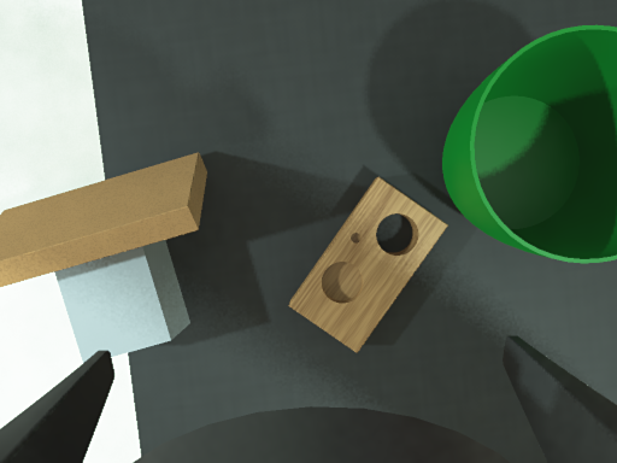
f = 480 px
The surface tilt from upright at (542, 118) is 90 degrees.
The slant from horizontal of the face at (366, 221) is 0 degrees.
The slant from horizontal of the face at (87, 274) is 0 degrees.
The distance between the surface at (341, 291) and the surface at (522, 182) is 13 centimeters.
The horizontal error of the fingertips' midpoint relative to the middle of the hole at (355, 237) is 3 centimeters.
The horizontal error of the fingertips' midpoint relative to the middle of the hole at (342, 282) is 2 centimeters.
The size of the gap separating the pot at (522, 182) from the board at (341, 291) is 1 centimeter.
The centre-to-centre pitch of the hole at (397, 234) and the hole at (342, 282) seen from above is 4 centimeters.
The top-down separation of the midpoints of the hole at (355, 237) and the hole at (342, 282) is 3 centimeters.
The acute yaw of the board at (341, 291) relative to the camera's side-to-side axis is 55 degrees.
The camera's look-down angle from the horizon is 87 degrees.
